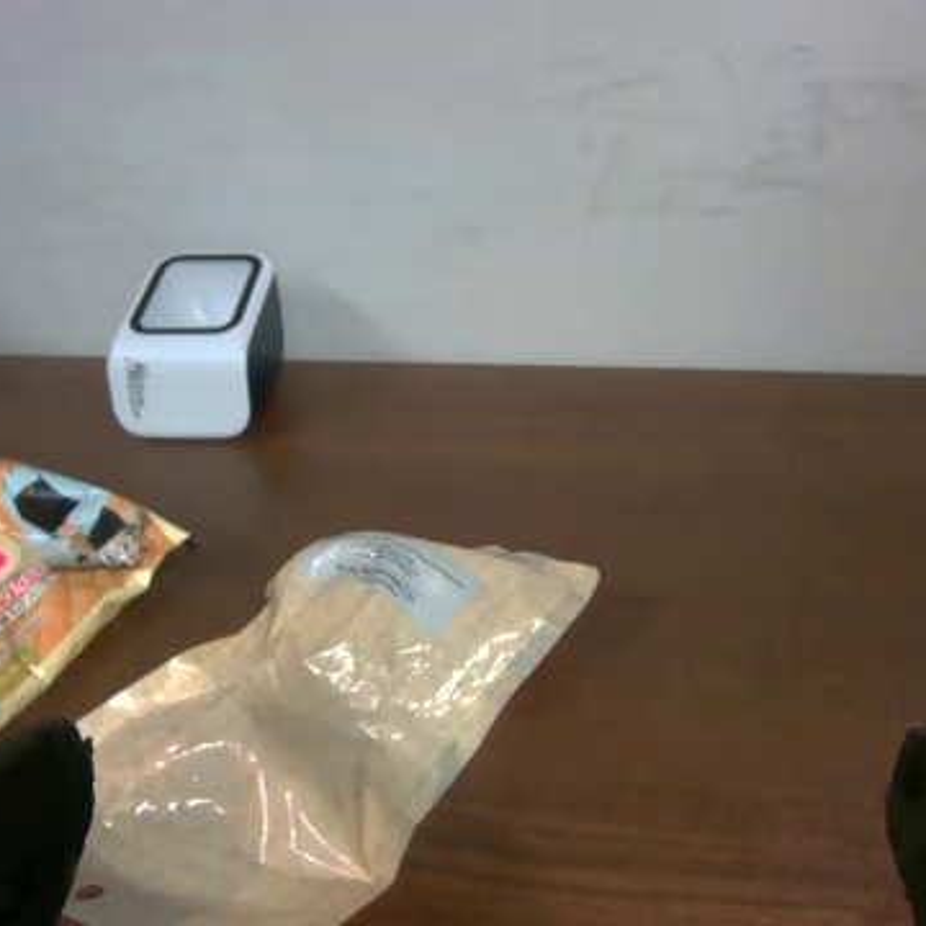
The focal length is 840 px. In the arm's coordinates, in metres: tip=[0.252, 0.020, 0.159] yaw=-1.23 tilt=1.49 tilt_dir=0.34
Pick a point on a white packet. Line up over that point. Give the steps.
White packet: at (284, 747)
Spot straight below the gripper: below the image
Offset right in the image ~ -0.076 m
Offset up in the image ~ 0.137 m
Image right, in the arm's axes = (cos(yaw), sin(yaw)) = (cos(-1.23), sin(-1.23)) = (0.334, -0.942)
Image up, in the arm's axes = (-sin(yaw), cos(yaw)) = (0.942, 0.334)
Move = offset right * image right + offset up * image up = -0.076 * (0.334, -0.942) + 0.137 * (0.942, 0.334) = (0.104, 0.117) m
Goal = tip + move = (0.252, 0.020) + (0.104, 0.117) = (0.356, 0.137) m
Distance to move = sqrt(0.104**2 + 0.117**2) = 0.157 m
Lined up already (within 0.02 m)? 0.157 >= 0.02, so no
